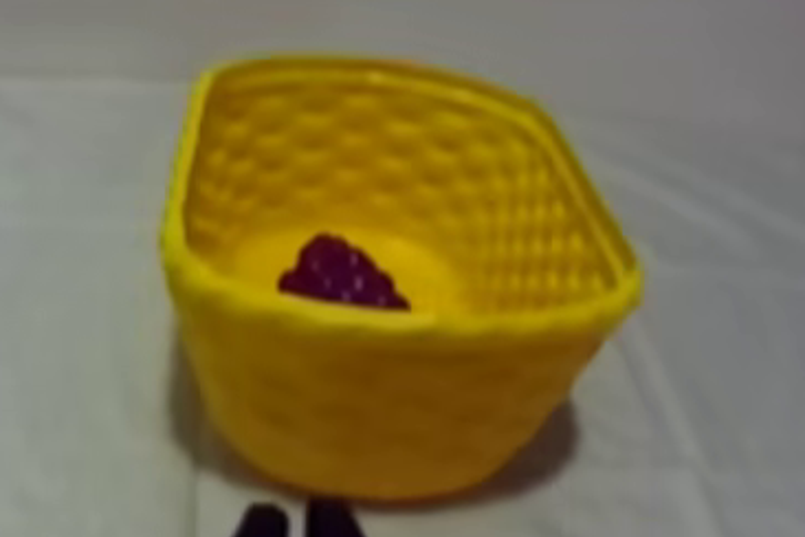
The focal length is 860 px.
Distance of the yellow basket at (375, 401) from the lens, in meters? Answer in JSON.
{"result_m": 0.294}
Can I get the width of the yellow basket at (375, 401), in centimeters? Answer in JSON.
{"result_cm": 16.2}
